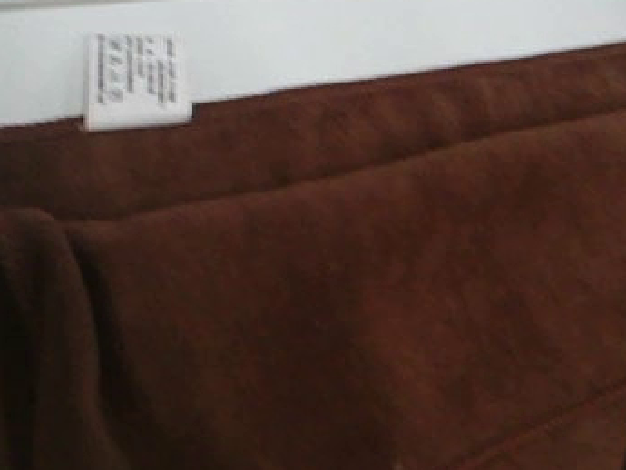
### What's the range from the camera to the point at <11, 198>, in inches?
8.5 inches

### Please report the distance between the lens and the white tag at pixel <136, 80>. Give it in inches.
9.4 inches

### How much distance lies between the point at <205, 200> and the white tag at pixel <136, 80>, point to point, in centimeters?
3.8 centimeters

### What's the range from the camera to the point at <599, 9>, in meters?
0.324 meters

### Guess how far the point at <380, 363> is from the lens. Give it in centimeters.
24.3 centimeters

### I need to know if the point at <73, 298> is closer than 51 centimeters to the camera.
Yes

